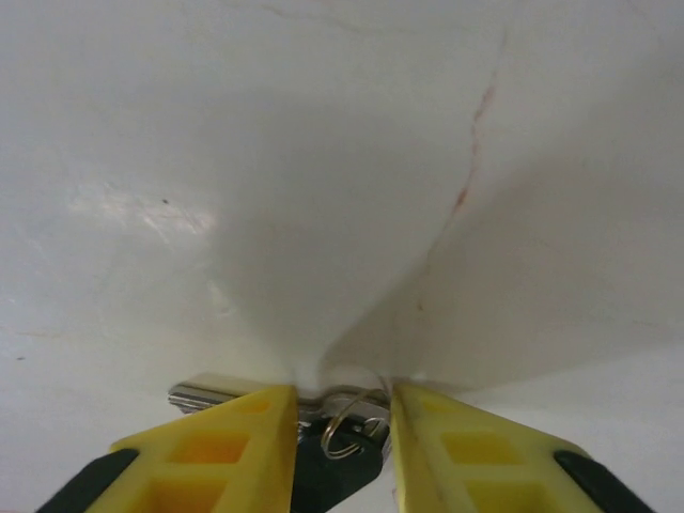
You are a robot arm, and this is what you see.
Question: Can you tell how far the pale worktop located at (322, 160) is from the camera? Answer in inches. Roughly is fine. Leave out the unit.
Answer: 3

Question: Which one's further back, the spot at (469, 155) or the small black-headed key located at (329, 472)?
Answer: small black-headed key located at (329, 472)

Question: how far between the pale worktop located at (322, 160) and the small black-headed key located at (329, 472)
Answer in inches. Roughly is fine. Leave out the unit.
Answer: 3

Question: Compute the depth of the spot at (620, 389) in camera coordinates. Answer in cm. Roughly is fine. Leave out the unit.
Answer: 9

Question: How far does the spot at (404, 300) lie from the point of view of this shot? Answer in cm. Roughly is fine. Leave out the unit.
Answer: 8

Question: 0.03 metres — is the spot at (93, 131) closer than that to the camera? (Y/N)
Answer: N

